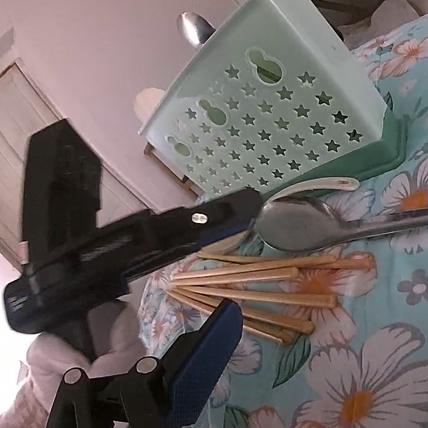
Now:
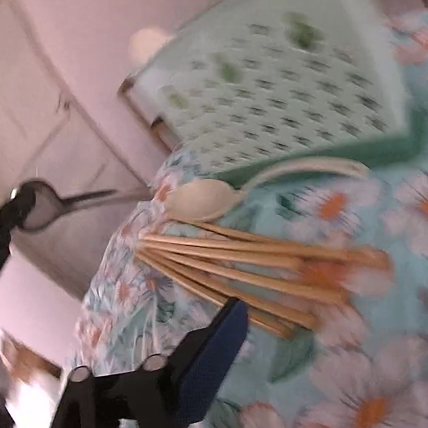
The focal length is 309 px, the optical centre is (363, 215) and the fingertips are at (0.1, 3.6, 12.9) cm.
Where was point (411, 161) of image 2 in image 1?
[399, 167]
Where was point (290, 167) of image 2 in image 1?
[288, 192]
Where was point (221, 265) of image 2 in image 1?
[235, 289]
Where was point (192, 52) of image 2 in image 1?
[183, 103]
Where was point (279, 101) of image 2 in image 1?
[265, 133]
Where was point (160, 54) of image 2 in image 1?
[158, 109]
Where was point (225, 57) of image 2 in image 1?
[211, 102]
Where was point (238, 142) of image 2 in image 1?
[242, 178]
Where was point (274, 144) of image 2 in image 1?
[272, 174]
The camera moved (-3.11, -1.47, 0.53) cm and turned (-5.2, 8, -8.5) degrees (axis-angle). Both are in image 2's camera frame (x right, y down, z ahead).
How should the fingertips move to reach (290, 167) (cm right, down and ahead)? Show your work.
In image 1: (288, 192)
Lens distortion: small
Corrected for the turn = (288, 192) rotated by (5.2, -8, 8.5) degrees = (246, 147)
Disparity in x = 246 - 290 = -44 px
Pixels from centre = 246 - 363 = -117 px
Depth = (focal length × move right - pixels from centre × move ahead) / disparity = (309 × (-3.11) - (-117) × 0.53) / (-44) = (-960.99 - (-62.01)) / (-44) = -898.98 / (-44) = 20.4 cm
Right of the camera ≈ -4.9 cm
Down from the camera ≈ -3.3 cm
From the fingertips = (right, down, depth) - fingertips = (-4.9, -3.3, 20.4) - (0.1, 3.6, 12.9) = (-5.0, -6.9, 7.5) cm
Between the fingers? no
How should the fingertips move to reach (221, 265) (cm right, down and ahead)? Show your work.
In image 1: (235, 289)
Lens distortion: large, but it mostly cancels out here
Corrected for the turn = (235, 289) rotated by (5.2, -8, 8.5) degrees = (175, 240)
Disparity in x = 175 - 221 = -46 px
Pixels from centre = 175 - 363 = -188 px
Depth = (focal length × move right - pixels from centre × move ahead) / disparity = (309 × (-3.11) - (-188) × 0.53) / (-46) = (-960.99 - (-99.64)) / (-46) = -861.35 / (-46) = 18.7 cm
Right of the camera ≈ -9.4 cm
Down from the camera ≈ 3.3 cm
From the fingertips = (right, down, depth) - fingertips = (-9.4, 3.3, 18.7) - (0.1, 3.6, 12.9) = (-9.5, -0.3, 5.8) cm
Between the fingers? no
